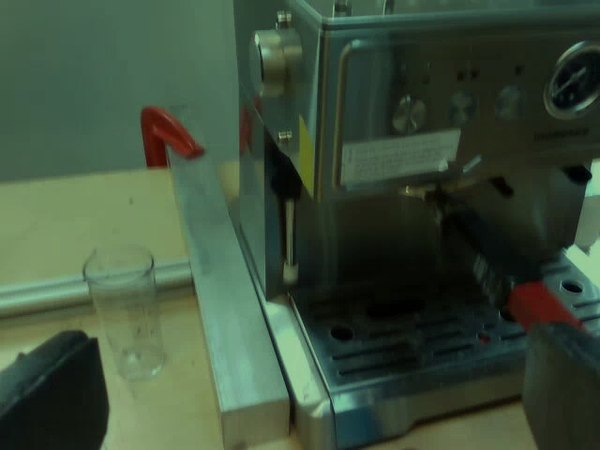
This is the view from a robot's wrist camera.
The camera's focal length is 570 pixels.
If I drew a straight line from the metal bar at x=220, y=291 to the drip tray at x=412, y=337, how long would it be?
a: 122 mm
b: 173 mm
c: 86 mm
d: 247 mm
b
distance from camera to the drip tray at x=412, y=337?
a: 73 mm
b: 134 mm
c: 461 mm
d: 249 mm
c
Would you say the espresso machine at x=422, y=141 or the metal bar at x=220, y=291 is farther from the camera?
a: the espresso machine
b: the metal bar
b
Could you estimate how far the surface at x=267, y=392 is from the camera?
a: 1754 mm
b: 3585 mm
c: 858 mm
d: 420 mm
d
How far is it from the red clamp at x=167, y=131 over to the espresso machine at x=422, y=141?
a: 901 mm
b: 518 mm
b
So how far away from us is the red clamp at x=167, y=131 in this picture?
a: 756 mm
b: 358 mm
a
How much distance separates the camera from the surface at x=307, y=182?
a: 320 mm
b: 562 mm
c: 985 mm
a
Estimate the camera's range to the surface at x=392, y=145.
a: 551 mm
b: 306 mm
b
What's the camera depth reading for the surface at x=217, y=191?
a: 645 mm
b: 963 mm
a
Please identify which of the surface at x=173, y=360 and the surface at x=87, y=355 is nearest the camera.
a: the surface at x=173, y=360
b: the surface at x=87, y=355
b
